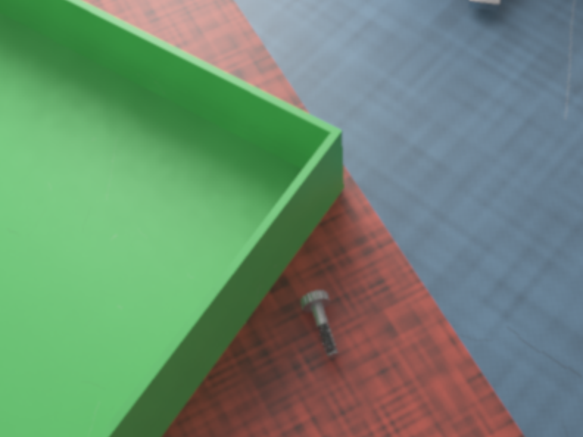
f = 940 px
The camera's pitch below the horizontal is 59°.
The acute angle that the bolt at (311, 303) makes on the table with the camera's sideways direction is 74°.
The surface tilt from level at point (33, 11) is 90°.
